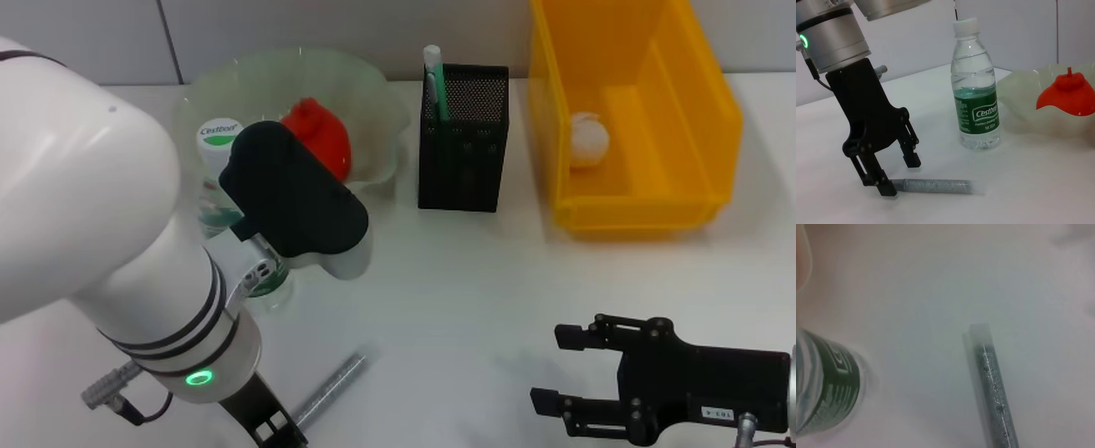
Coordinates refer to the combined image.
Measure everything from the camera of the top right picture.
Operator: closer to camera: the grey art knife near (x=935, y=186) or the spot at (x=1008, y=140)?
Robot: The grey art knife near (x=935, y=186).
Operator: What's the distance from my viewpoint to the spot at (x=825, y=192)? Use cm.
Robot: Roughly 38.3 centimetres.
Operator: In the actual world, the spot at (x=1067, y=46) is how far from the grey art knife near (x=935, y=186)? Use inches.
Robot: Roughly 15.7 inches.
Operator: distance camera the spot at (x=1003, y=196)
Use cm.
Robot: Roughly 31.9 centimetres.
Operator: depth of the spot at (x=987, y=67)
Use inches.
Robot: Roughly 14.6 inches.
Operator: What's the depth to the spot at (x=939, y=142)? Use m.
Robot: Roughly 0.459 metres.
